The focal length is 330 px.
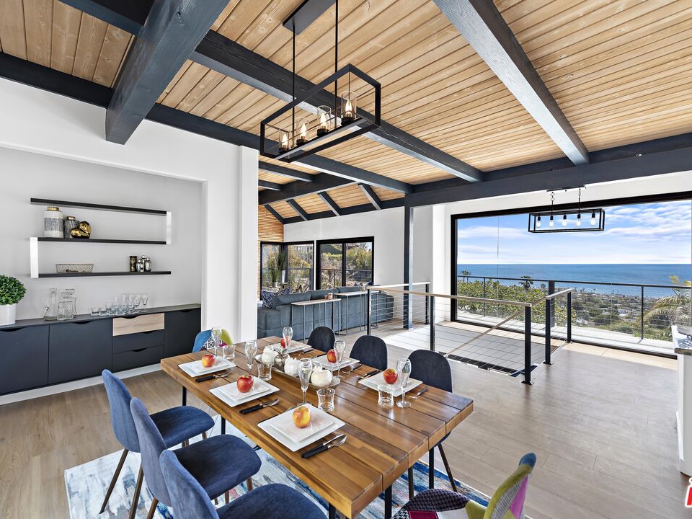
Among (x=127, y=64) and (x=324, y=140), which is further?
(x=127, y=64)

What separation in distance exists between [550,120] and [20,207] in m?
5.18

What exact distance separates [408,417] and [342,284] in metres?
7.48

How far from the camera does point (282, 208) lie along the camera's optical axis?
990 cm

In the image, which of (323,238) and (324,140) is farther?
(323,238)

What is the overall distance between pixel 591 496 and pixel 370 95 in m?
3.27

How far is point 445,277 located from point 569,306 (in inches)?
101

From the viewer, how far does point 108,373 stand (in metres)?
1.76

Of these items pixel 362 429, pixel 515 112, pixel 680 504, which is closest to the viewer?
pixel 362 429

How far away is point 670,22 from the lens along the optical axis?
192cm

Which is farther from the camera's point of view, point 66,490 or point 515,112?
point 515,112

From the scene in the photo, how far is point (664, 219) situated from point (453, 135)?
4.20 metres

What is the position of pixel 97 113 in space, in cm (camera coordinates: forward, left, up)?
(304, 222, 131)

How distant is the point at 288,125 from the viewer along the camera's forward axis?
3.67 metres

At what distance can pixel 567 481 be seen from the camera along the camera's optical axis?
2.09 metres

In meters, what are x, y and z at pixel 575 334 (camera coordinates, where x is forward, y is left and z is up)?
(5.79, -4.09, -1.33)

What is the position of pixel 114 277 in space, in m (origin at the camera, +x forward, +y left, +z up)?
(3.97, 2.71, -0.21)

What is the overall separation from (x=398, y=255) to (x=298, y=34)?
19.3ft

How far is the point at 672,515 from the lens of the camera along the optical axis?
5.92 feet

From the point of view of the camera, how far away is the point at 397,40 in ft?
7.10

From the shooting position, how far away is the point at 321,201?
8.83 m

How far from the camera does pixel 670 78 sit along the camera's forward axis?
8.24 feet

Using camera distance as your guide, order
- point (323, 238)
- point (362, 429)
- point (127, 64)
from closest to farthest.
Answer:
1. point (362, 429)
2. point (127, 64)
3. point (323, 238)
